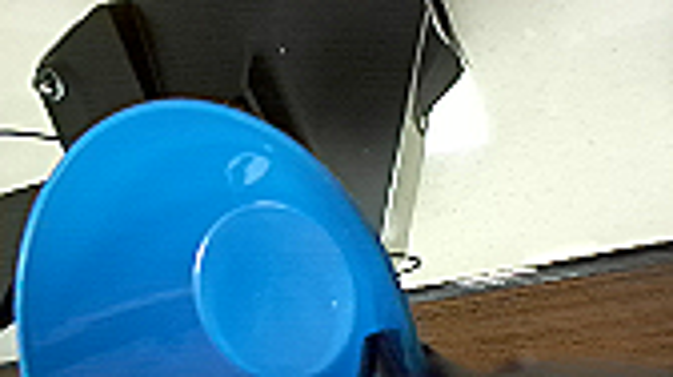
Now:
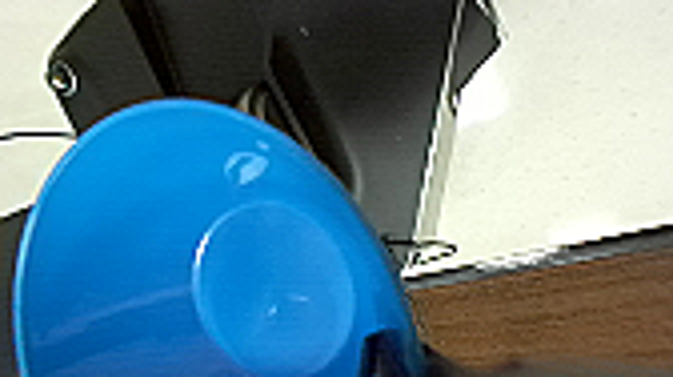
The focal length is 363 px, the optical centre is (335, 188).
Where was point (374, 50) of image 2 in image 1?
[345, 69]
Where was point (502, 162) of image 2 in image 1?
[472, 183]
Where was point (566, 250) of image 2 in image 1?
[532, 270]
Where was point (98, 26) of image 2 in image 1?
[87, 37]
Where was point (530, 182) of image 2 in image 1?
[498, 203]
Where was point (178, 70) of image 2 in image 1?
[162, 81]
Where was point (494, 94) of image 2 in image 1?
[465, 118]
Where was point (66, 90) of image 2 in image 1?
[53, 94]
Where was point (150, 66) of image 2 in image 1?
[135, 75]
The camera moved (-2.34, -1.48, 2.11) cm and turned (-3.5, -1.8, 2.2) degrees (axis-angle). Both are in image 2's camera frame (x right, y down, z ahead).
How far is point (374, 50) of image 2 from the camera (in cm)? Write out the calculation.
In image 1: (345, 69)
Lens distortion: small
Without the rotation = (345, 69) rotated by (3.5, 1.8, -2.2) degrees = (352, 43)
Disparity in x = 352 - 374 = -22 px
Pixels from centre = 352 - 335 = 17 px
Depth = (focal length × move right - pixels from centre × move ahead) / disparity = (363 × (-2.34) - 17 × 2.11) / (-22) = (-849.42 - 35.87) / (-22) = -885.29 / (-22) = 40.2 cm
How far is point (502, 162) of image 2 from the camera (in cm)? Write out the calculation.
In image 1: (472, 183)
Lens distortion: small
Without the rotation = (472, 183) rotated by (3.5, 1.8, -2.2) degrees = (485, 155)
Disparity in x = 485 - 502 = -17 px
Pixels from centre = 485 - 335 = 150 px
Depth = (focal length × move right - pixels from centre × move ahead) / disparity = (363 × (-2.34) - 150 × 2.11) / (-17) = (-849.42 - 316.5) / (-17) = -1165.92 / (-17) = 68.6 cm
